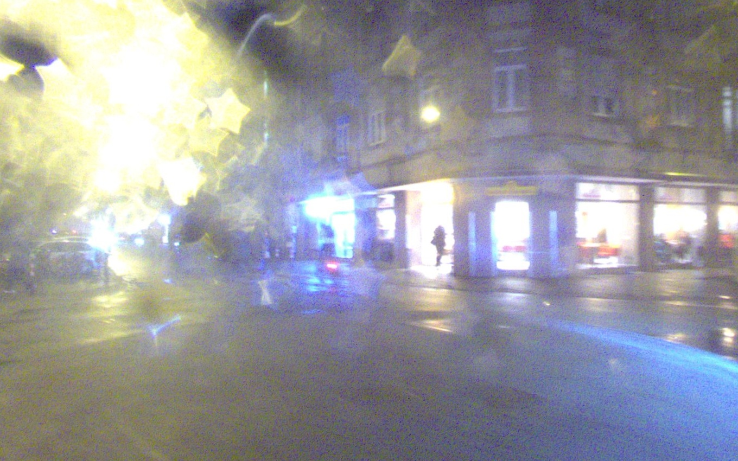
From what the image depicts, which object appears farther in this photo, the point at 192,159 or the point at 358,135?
the point at 192,159

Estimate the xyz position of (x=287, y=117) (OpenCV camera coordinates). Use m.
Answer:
(-5.04, -6.81, 33.70)

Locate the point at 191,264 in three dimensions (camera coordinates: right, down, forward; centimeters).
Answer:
(-1145, 211, 3564)

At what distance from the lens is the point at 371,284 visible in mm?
16415

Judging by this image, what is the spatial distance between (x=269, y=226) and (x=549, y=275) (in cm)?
2542

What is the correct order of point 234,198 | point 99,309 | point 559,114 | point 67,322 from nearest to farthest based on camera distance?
1. point 67,322
2. point 99,309
3. point 559,114
4. point 234,198

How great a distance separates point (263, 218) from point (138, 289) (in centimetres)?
2084

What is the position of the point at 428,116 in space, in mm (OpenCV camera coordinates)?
(2247, -4171, 20166)

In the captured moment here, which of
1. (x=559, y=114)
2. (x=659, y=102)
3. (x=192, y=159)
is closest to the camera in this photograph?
(x=559, y=114)

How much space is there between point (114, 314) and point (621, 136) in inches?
621

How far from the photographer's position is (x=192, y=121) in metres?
64.0

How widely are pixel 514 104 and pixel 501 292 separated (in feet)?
21.1

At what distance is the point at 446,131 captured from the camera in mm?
18237

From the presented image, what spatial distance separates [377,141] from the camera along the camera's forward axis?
23469 mm

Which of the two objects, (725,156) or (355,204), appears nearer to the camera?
(725,156)

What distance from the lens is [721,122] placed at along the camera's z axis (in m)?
20.0

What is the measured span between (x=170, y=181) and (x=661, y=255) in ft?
219

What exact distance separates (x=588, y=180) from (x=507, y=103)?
351cm

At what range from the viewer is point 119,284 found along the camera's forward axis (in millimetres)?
20626

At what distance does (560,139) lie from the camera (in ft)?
53.1

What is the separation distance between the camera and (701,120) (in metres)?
19.7

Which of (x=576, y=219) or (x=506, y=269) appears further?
(x=576, y=219)

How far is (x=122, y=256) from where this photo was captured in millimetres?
19652
